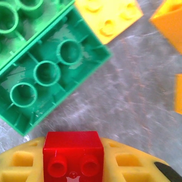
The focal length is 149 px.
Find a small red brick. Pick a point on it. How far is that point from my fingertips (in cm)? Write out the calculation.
Where the fingertips would meet: at (76, 145), depth ≈ 9.3 cm
Small red brick: at (73, 145), depth ≈ 7.0 cm
Ahead = object depth - fingertip depth = 7.0 - 9.3 = -2.3 cm
Right of the fingertips ≈ -0.1 cm
Down from the fingertips ≈ -0.9 cm
Straight-line distance = √(ahead² + right² + down²) = √((-2.3)² + (-0.1)² + (-0.9)²) = 2.5 cm
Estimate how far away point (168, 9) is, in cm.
9.9
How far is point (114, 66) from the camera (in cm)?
10.4
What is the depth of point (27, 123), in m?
0.089
